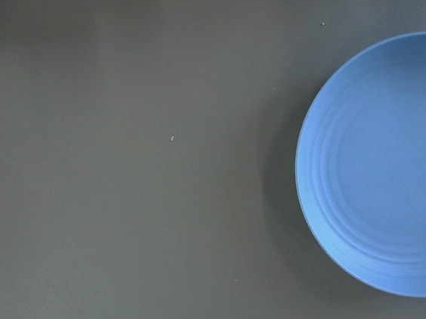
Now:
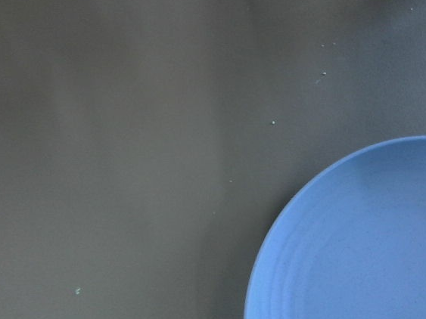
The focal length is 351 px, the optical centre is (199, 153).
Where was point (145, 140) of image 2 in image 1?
[225, 33]
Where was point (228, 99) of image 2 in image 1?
[289, 4]
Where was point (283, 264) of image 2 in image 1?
[323, 127]
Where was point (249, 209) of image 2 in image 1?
[299, 90]
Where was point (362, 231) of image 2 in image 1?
[384, 109]
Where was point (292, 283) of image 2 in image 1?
[329, 142]
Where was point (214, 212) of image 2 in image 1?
[273, 90]
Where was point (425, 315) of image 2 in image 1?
out of view
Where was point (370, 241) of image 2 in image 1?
[389, 117]
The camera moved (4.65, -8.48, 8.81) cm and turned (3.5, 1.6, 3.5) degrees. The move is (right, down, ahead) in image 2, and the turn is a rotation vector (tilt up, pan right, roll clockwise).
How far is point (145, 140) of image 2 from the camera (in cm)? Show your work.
Same point in image 1: (225, 33)
Lens distortion: small
Without the rotation = (225, 33) rotated by (-3.5, -1.6, -3.5) degrees = (208, 56)
Shift in y = 56 - 140 = -84 px
Pixels from centre = 56 - 153 = -97 px
Depth = (focal length × move down - pixels from centre × move ahead) / shift = (351 × (-8.48) - (-97) × 8.81) / (-84) = (-2976.48 - (-854.57)) / (-84) = -2121.91 / (-84) = 25.3 cm
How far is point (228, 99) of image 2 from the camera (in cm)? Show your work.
Same point in image 1: (289, 4)
Lens distortion: small
Without the rotation = (289, 4) rotated by (-3.5, -1.6, -3.5) degrees = (268, 25)
Shift in y = 25 - 99 = -74 px
Pixels from centre = 25 - 153 = -128 px
Depth = (focal length × move down - pixels from centre × move ahead) / shift = (351 × (-8.48) - (-128) × 8.81) / (-74) = (-2976.48 - (-1127.68)) / (-74) = -1848.8 / (-74) = 25.0 cm
